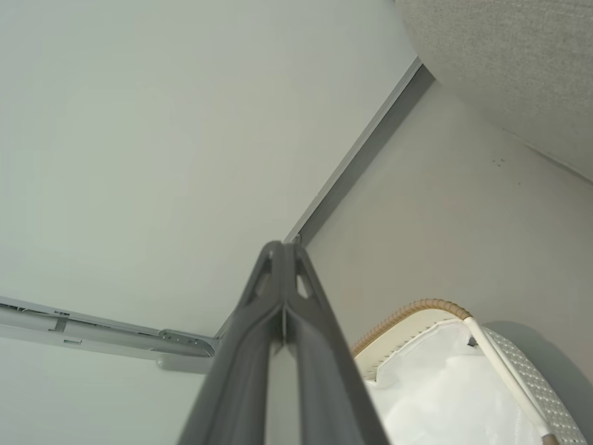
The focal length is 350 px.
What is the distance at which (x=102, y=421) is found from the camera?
0.675m

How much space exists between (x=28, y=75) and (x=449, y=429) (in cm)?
80.4

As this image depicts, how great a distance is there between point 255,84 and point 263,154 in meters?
0.142

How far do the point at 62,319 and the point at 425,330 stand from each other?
33.40 inches

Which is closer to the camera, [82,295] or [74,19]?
[74,19]

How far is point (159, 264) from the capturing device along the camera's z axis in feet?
2.709

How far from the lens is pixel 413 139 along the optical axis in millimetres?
733

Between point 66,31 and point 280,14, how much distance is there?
13.58 inches

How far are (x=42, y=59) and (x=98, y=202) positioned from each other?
0.912 ft

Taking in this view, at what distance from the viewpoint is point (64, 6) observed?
1.643 ft

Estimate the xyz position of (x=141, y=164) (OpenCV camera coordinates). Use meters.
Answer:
(-0.306, -0.114, 0.675)

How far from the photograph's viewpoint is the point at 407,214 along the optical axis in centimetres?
68.0

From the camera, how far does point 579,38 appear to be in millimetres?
196

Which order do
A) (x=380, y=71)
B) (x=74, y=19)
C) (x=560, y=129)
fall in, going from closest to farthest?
(x=560, y=129)
(x=74, y=19)
(x=380, y=71)

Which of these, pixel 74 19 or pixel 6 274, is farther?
pixel 6 274

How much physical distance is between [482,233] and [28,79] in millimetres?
764

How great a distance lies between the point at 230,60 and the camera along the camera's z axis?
610 mm

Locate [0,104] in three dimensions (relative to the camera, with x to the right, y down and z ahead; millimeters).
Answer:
(-498, -200, 545)

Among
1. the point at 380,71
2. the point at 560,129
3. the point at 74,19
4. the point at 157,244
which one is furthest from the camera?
the point at 157,244

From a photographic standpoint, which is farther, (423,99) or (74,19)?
(423,99)

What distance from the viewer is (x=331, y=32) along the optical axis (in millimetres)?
624

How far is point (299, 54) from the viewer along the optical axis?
633 mm

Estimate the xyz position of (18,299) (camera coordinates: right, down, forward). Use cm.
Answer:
(-65.9, 18.3, 77.7)
